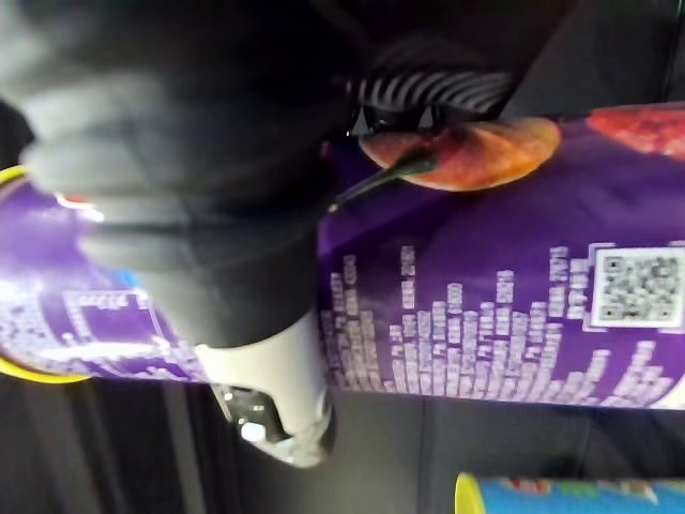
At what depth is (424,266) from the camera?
0.07 m

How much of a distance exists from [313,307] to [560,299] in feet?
0.18

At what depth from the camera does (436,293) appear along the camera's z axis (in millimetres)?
75

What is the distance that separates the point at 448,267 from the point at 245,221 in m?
0.05

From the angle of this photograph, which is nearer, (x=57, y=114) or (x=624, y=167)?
(x=57, y=114)

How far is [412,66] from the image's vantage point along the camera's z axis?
65mm

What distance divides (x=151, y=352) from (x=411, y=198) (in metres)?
0.08

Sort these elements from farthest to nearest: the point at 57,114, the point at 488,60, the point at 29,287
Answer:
the point at 29,287 > the point at 488,60 > the point at 57,114

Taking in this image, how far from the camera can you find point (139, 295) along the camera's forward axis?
0.09 m

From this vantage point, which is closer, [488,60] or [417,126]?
[488,60]

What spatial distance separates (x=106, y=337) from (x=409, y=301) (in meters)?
0.08

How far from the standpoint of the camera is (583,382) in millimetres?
73

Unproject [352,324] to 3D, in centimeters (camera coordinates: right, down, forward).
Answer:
(0.5, 1.4, 8.1)

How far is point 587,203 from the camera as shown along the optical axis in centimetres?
6.9

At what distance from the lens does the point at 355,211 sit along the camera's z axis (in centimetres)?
7.6

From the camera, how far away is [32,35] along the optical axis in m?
0.04

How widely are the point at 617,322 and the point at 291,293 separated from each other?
70 millimetres

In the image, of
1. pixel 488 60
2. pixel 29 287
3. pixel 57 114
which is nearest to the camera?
pixel 57 114

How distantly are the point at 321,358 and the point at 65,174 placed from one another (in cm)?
6.6

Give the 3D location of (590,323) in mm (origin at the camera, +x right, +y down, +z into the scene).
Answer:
(56, 12, 71)

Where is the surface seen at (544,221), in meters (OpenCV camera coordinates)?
(0.045, -0.010, 0.070)

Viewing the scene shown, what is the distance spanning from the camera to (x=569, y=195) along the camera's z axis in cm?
7.0
